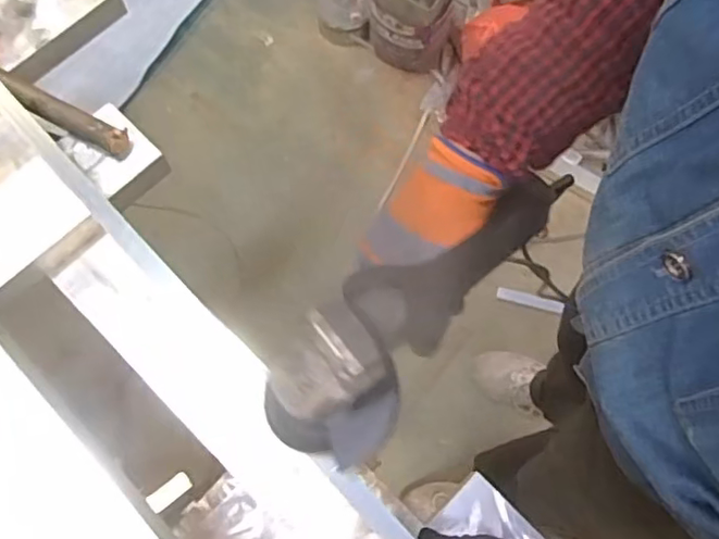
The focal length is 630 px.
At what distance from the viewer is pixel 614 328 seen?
35.2 centimetres

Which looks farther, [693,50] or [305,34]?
[305,34]

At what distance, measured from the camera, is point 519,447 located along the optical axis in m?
1.109

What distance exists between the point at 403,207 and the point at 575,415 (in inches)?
30.66

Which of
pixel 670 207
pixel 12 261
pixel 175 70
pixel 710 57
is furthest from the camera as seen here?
pixel 175 70

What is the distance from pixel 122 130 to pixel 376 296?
0.400m

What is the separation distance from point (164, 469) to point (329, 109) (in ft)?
3.109

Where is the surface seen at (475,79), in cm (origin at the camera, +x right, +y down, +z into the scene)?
(7.9, -12.8, 42.8)

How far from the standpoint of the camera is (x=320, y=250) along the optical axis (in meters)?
1.503

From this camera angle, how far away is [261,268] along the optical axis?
1478 millimetres

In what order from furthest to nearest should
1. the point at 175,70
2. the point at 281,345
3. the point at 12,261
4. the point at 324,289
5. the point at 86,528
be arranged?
the point at 175,70 → the point at 324,289 → the point at 281,345 → the point at 12,261 → the point at 86,528

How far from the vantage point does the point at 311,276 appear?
57.80 inches

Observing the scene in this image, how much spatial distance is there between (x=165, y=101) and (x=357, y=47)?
51.4cm

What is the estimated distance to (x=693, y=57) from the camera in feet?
0.922

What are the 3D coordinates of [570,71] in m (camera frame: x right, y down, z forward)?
(0.139, -0.130, 0.416)

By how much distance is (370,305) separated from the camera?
48.9cm

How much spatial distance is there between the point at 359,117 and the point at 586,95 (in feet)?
4.070

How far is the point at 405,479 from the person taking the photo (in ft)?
4.394

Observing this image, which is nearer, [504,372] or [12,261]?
[12,261]

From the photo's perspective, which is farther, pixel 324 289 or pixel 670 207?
pixel 324 289

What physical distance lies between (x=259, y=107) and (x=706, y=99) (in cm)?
147.8

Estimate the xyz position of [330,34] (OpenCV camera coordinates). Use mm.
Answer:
(-75, -605, 1627)

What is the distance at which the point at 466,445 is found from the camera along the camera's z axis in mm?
1374
